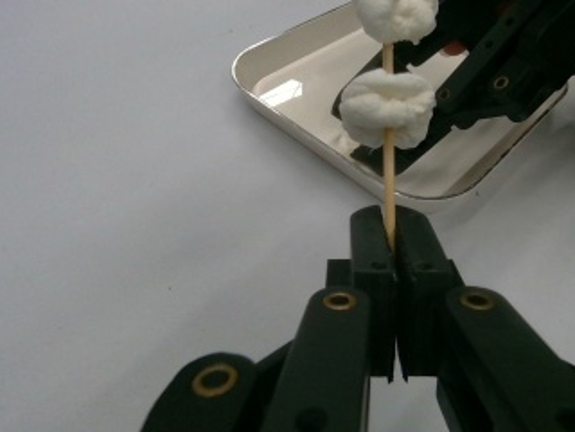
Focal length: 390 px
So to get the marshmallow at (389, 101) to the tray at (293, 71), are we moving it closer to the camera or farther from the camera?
Farther.
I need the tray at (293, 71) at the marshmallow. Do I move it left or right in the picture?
Right.
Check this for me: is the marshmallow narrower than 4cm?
Yes.
